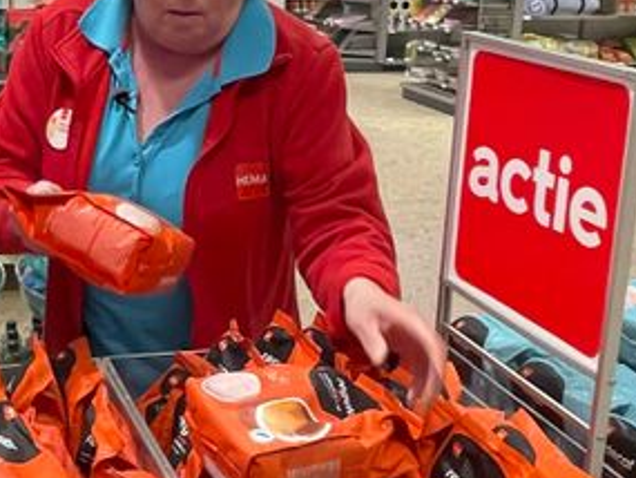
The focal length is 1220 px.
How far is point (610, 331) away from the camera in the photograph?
1399 mm

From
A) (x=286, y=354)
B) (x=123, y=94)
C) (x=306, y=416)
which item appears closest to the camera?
(x=306, y=416)

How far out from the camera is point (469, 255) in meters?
1.72

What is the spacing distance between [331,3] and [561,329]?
1230cm

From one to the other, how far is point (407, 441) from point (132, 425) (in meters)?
0.36

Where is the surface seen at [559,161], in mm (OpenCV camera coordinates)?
(281, -91, 1486)

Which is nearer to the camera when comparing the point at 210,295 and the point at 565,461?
the point at 565,461

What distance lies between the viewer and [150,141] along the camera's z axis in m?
1.84

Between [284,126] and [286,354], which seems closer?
[286,354]

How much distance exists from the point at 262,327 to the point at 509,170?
1.92 ft

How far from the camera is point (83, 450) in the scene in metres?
1.39

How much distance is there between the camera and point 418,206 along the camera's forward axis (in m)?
7.65

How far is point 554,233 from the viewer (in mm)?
1513

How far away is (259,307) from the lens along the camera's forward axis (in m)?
2.00

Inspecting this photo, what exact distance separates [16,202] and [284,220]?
0.59 metres

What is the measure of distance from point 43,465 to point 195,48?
0.84 m

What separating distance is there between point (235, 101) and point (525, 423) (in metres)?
0.65

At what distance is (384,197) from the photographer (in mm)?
7753

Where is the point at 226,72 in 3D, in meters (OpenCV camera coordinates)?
(-0.14, -0.25, 1.82)

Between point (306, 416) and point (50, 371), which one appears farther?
point (50, 371)

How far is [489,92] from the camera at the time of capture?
163 cm

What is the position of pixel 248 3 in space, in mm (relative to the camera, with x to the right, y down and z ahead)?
(-106, -358, 1858)

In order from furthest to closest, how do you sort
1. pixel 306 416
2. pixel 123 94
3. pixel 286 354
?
1. pixel 123 94
2. pixel 286 354
3. pixel 306 416
